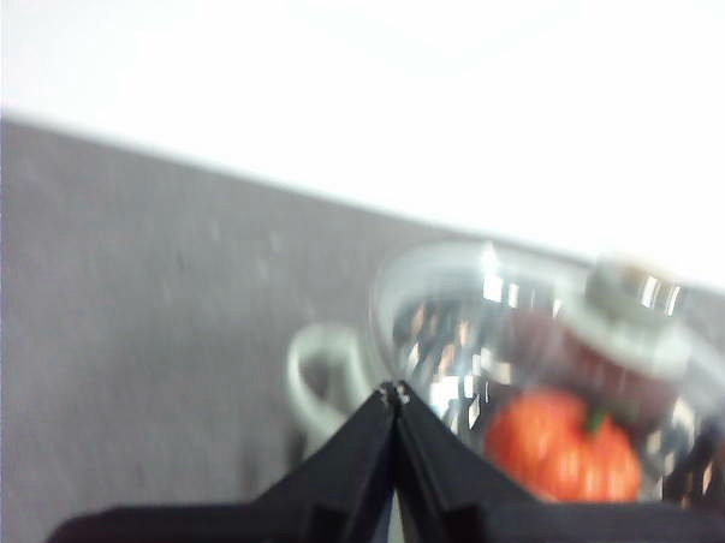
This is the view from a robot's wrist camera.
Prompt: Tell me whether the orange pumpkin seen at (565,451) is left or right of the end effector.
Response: Right.

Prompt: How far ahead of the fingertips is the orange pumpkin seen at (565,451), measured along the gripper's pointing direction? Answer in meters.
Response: 0.115 m.

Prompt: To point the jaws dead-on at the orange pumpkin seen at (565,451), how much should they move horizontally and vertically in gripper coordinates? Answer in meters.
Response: 0.087 m right, then 0.102 m down.

